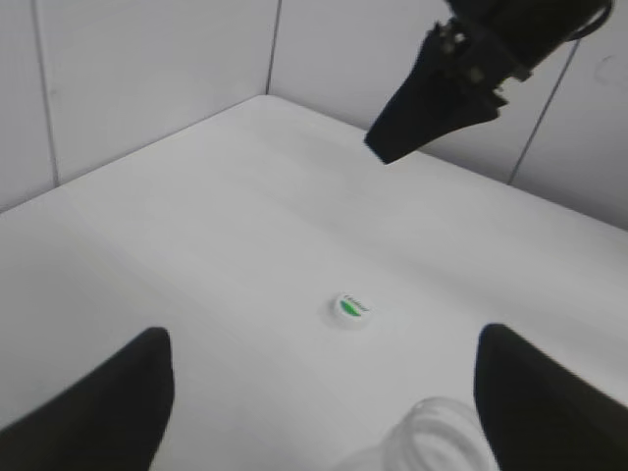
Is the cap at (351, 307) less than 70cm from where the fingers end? yes
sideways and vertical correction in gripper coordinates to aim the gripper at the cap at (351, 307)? 2.9cm right; 14.9cm down
